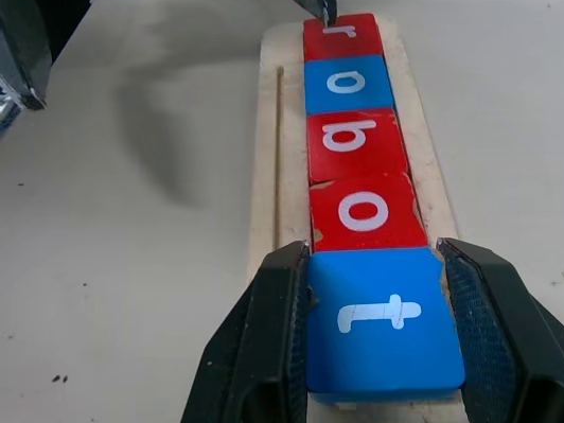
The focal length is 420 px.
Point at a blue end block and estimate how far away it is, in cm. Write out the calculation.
Location: (383, 335)
Edge pixels: (381, 249), (386, 399)
Span in pixels = sqrt((386 - 381)**2 + (399 - 249)**2) = 150 px
Actual span ~ 3.2 cm
Depth = focal length * actual span / span in pixels = 420 * 3.2 / 150 = 9.0 cm
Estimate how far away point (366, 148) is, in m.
0.13
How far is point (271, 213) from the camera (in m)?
0.13
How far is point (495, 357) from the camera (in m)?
0.07
